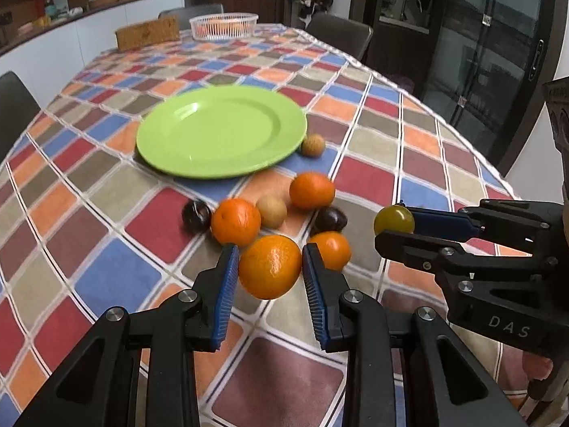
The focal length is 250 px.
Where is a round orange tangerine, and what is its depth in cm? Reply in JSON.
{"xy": [270, 266], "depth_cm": 11.3}
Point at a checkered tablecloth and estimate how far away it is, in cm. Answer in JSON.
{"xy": [119, 268], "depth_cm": 17.7}
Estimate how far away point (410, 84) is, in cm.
203.3
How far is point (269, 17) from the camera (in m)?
2.079
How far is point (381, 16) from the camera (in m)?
1.650
